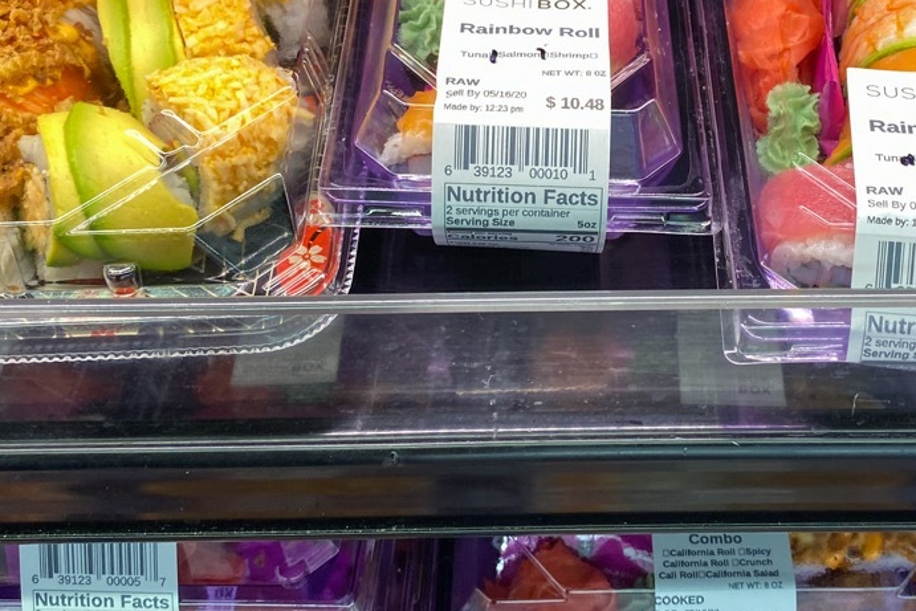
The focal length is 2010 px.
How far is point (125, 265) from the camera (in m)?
0.607
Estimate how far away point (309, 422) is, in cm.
55.7
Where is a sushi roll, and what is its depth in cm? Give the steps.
Location: (227, 133)
Endpoints: (204, 57), (252, 224)
Span in pixels = sqrt((252 - 204)^2 + (224 - 57)^2) = 174 px
Real span: about 5.4 cm
Depth = focal length * real span / span in pixels = 2010 * 5.4 / 174 = 62.4 cm
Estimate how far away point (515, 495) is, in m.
0.563
